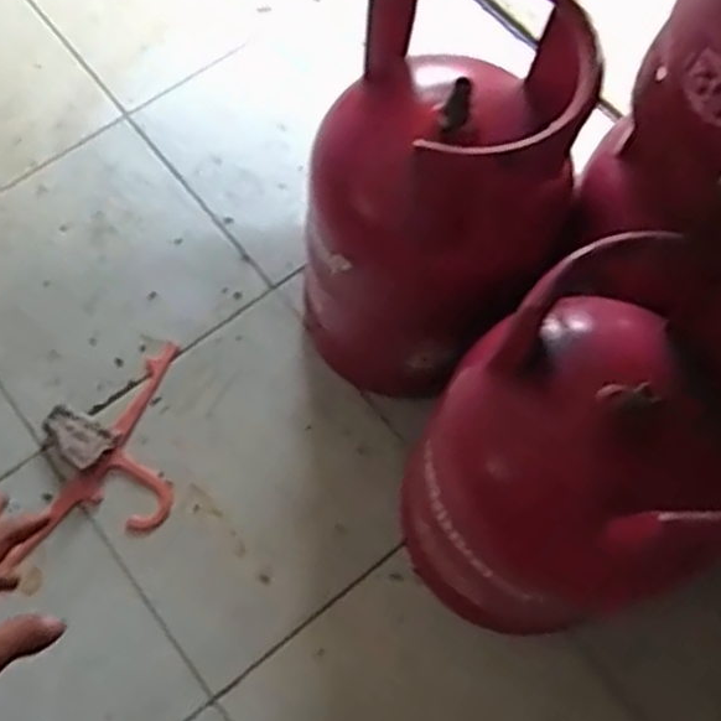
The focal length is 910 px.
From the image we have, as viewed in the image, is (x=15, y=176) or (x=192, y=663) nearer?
(x=192, y=663)

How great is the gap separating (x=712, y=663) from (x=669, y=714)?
85 mm

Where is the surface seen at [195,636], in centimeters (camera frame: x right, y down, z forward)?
(-21.5, 35.5, 119.2)

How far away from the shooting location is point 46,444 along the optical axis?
1.26 m

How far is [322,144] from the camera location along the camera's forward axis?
1006mm

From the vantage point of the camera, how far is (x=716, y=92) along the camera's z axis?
710 mm

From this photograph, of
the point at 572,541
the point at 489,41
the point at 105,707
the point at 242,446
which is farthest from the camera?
the point at 489,41

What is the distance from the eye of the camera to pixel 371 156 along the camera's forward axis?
98.0cm

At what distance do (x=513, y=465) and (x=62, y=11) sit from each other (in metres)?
1.19

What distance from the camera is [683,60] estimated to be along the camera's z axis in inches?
29.57

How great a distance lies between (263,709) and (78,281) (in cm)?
66.2

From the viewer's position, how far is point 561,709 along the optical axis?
1194 millimetres

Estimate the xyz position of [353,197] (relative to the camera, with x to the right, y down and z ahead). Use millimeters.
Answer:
(-8, -181, 1000)

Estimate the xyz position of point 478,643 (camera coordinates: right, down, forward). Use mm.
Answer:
(151, 363, 1217)

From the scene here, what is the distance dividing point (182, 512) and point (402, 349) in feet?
1.22

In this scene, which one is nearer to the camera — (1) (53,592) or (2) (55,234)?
(1) (53,592)

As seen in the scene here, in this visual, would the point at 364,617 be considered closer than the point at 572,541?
No

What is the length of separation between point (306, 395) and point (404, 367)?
0.17 meters

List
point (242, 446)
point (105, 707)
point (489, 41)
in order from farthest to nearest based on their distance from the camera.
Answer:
1. point (489, 41)
2. point (242, 446)
3. point (105, 707)

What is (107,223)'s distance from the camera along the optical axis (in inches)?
54.80

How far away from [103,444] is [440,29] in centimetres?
90.3

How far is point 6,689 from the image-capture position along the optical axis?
1148mm

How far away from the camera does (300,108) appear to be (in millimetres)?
1479
